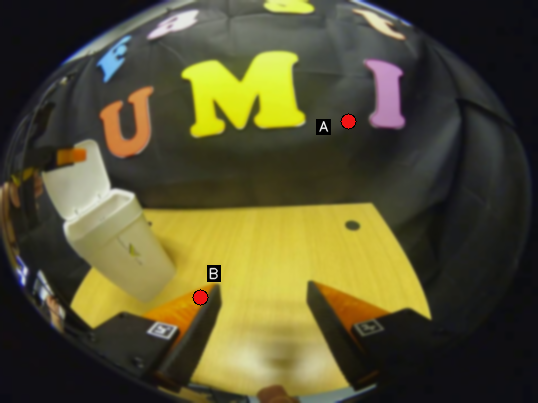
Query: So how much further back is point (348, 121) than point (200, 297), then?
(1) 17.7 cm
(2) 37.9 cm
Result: 2
